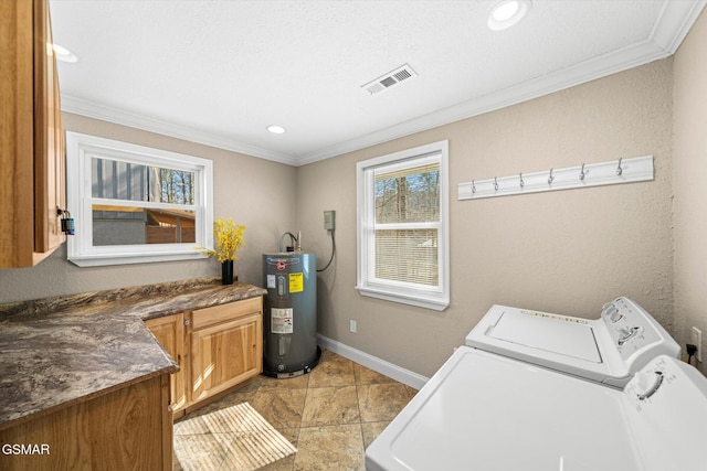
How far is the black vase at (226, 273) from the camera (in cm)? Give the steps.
Endpoints: (227, 259), (227, 285)
True span ≈ 24.7 cm
Span in pixels = 285 − 259 = 26 px
Focal length ≈ 260 px
Depth = focal length × true span ÷ span in pixels = 260 × 24.7 ÷ 26 = 247.0 cm
